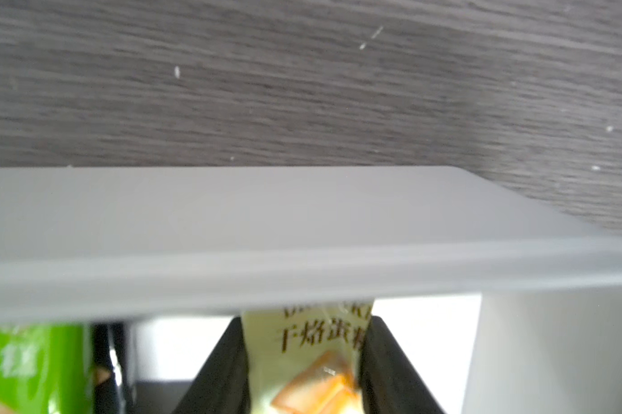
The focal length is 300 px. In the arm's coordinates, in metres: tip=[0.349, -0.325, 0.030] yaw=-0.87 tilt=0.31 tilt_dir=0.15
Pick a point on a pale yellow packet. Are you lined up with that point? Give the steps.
Pale yellow packet: pixel (303, 341)
Spot straight below the gripper: (296, 337)
Gap right in the picture ≈ -0.001 m
Gap up in the picture ≈ 0.016 m
Picture right, in the arm's axes = (cos(yaw), sin(yaw)) = (cos(-0.87), sin(-0.87)) = (0.645, -0.764)
Picture up, in the arm's axes = (-sin(yaw), cos(yaw)) = (0.764, 0.645)
Move = gap right × picture right + gap up × picture up = -0.001 × (0.645, -0.764) + 0.016 × (0.764, 0.645) = (0.012, 0.011) m
Target = tip + move = (0.349, -0.325) + (0.012, 0.011) = (0.361, -0.314) m
Length of the move = √(0.012² + 0.011²) = 0.016 m
Lined up (within 0.02 m)? 0.016 < 0.02, so yes
